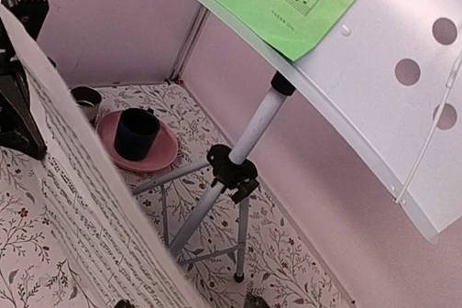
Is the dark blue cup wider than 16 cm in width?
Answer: no
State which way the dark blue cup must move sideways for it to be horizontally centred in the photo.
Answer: right
